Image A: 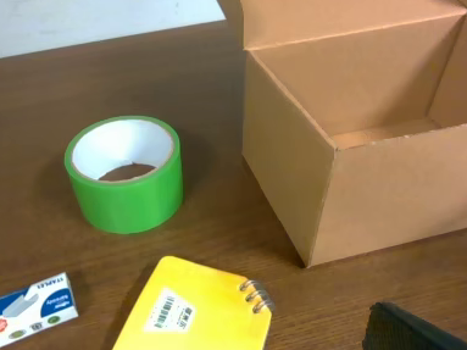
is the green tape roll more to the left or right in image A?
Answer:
left
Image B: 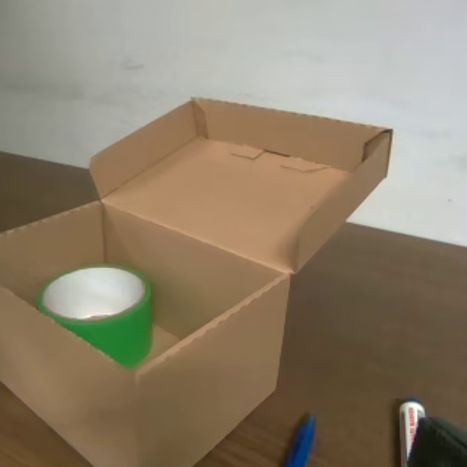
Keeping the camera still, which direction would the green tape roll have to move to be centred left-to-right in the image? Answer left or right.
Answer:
right
